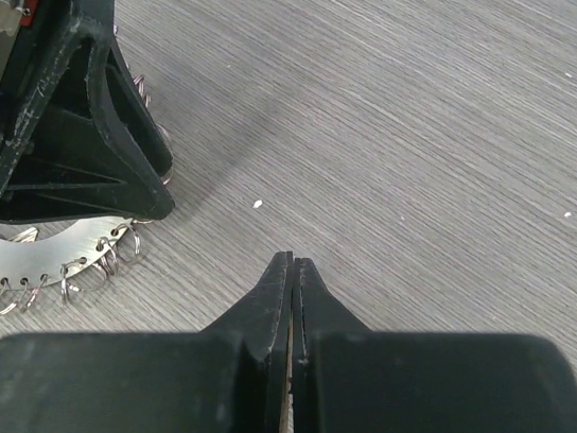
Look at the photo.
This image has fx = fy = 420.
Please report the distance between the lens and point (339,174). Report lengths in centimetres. 24.0 centimetres
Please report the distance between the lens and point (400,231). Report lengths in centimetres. 22.7 centimetres
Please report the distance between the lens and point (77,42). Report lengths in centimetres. 11.1 centimetres
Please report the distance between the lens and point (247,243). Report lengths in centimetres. 23.2 centimetres
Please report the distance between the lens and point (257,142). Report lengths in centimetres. 25.0 centimetres
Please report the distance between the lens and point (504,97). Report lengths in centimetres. 24.6 centimetres
